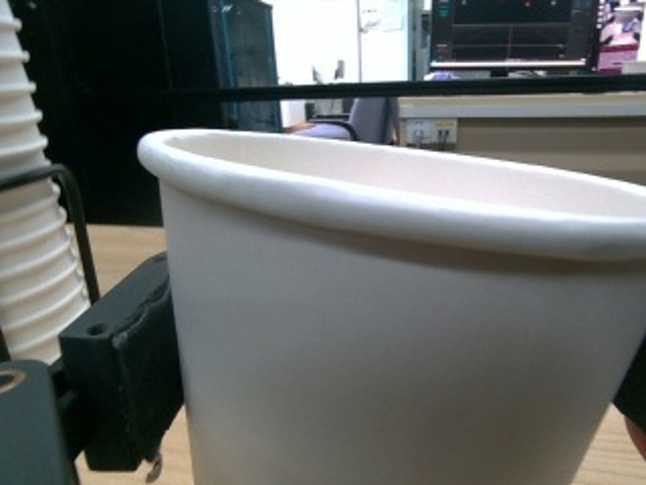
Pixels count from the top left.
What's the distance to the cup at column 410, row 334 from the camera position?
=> 0.049 m
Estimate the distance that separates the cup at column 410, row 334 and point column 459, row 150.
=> 1.561 m
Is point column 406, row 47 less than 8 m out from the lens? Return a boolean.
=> True
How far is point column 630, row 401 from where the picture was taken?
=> 0.074 m
